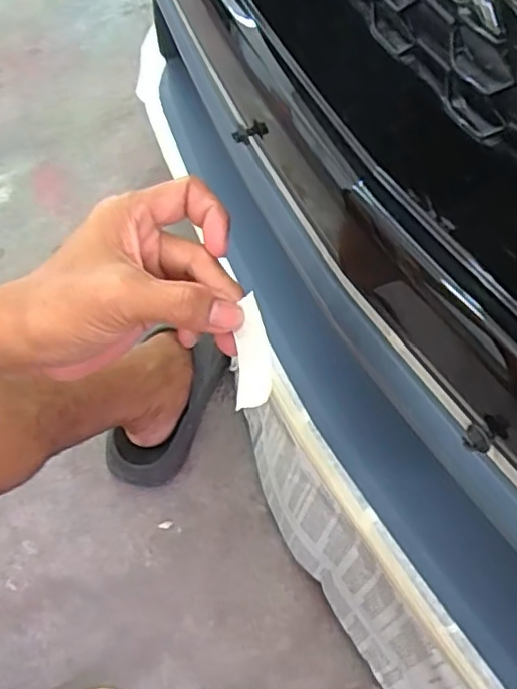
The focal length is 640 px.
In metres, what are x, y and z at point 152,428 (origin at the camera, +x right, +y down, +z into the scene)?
(-0.115, 0.091, 0.689)

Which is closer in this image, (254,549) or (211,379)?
(254,549)

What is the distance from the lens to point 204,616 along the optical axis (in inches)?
25.10

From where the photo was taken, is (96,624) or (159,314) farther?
(96,624)

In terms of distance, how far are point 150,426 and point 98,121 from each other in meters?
0.605

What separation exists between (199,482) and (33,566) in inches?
7.61

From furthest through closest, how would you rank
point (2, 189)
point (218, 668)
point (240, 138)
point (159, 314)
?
point (2, 189)
point (218, 668)
point (240, 138)
point (159, 314)

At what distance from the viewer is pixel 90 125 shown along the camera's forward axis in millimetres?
1054

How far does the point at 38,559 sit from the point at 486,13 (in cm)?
63.0

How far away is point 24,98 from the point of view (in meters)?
1.057

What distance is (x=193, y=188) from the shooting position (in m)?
0.326

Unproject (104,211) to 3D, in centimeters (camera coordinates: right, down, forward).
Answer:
(-7.7, -6.6, 31.9)

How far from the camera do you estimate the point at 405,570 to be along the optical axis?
1.541ft

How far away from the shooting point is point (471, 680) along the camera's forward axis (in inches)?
17.09

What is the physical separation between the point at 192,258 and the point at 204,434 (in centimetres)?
44.0

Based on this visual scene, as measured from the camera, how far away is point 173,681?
60.1 centimetres

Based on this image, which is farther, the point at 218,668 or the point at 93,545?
the point at 93,545

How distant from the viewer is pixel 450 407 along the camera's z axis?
33.6 cm

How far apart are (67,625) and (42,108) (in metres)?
0.806

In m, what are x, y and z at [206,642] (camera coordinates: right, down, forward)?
(-0.051, 0.293, 0.624)

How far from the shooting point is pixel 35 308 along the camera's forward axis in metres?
0.310

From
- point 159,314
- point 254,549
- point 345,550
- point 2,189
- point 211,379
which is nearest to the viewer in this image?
point 159,314

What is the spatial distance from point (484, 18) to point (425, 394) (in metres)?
0.182
